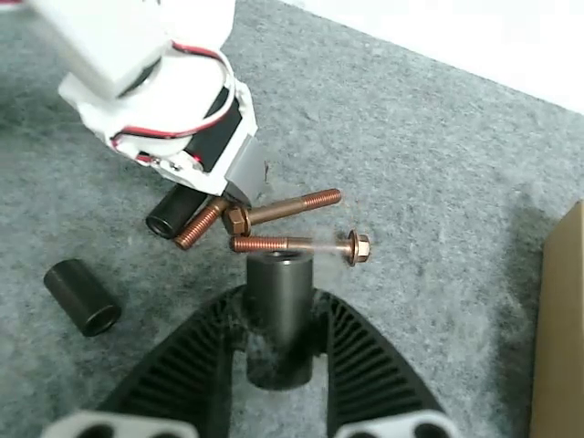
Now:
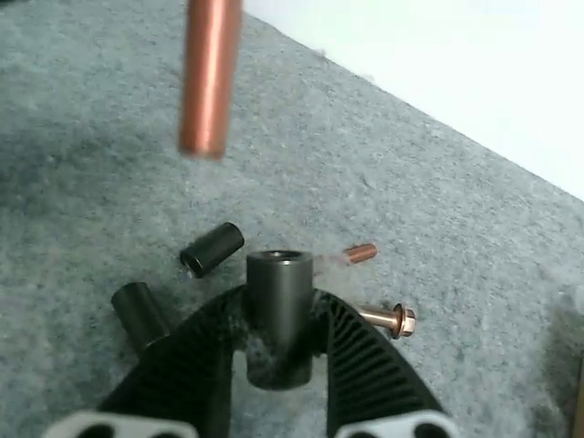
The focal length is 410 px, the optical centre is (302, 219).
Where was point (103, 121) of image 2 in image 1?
[9, 99]
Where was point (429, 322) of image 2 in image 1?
[386, 245]
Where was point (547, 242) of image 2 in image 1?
[502, 144]
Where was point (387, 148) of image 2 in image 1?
[327, 76]
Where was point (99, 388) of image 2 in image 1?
[47, 372]
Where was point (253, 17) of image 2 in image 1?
out of view
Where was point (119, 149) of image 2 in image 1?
[30, 125]
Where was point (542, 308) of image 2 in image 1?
[500, 211]
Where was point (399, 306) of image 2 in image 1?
[351, 232]
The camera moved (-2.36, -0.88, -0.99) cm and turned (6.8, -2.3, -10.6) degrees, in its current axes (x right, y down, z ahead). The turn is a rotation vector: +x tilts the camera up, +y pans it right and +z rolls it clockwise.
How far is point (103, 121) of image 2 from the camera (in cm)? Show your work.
Match in image 1: (9, 99)
Lens distortion: small
Without the rotation = (9, 99) rotated by (-6.8, 2.3, 10.6) degrees = (63, 106)
Parallax in x = 63 - 103 = -40 px
Pixels from centre = 63 - 302 = -239 px
Depth = (focal length * move right - pixels from centre * move ahead) / parallax = (410 * (-2.36) - (-239) * (-0.99)) / (-40) = (-967.6 - 236.61) / (-40) = -1204.21 / (-40) = 30.1 cm
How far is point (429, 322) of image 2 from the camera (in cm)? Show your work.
Match in image 1: (386, 245)
Lens distortion: small
Without the rotation = (386, 245) rotated by (-6.8, 2.3, 10.6) degrees = (394, 312)
Parallax in x = 394 - 429 = -35 px
Pixels from centre = 394 - 302 = 92 px
Depth = (focal length * move right - pixels from centre * move ahead) / parallax = (410 * (-2.36) - 92 * (-0.99)) / (-35) = (-967.6 - (-91.08)) / (-35) = -876.52 / (-35) = 25.0 cm
